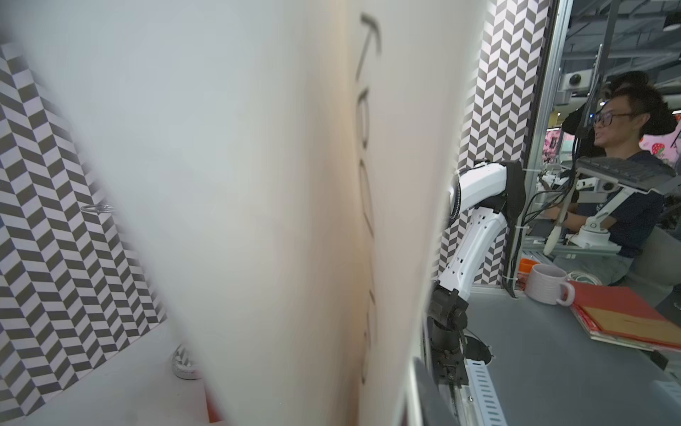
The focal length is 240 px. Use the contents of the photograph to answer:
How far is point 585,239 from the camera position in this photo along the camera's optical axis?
1.064 metres

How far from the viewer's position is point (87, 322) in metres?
0.491

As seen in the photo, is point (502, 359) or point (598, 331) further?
point (598, 331)

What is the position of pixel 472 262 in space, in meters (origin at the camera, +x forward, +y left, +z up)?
(0.493, -0.227, -0.062)

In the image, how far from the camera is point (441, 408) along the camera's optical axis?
0.065 m

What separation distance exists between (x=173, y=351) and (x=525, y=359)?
79.7 cm

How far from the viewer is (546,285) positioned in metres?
0.691

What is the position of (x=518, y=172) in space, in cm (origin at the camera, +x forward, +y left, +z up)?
(45.6, -29.7, 10.2)

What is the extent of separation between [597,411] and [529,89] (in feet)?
2.271

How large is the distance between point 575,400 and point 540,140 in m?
0.567

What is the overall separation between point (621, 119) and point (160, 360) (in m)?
1.705

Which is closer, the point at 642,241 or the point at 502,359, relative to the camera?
the point at 502,359

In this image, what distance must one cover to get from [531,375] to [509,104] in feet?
2.057

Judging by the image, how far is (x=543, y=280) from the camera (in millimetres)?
695

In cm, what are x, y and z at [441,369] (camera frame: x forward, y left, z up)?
(49.8, -16.4, -27.1)

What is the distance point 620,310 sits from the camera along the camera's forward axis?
2.071ft

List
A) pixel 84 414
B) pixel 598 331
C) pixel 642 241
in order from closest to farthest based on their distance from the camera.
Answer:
pixel 84 414
pixel 598 331
pixel 642 241

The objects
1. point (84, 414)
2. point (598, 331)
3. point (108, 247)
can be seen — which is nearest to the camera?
point (84, 414)

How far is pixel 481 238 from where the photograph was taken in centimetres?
48.4

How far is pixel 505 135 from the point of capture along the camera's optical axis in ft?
2.218

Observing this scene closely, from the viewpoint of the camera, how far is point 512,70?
63.1cm

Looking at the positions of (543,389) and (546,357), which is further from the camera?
(546,357)

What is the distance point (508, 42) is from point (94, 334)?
1159 mm
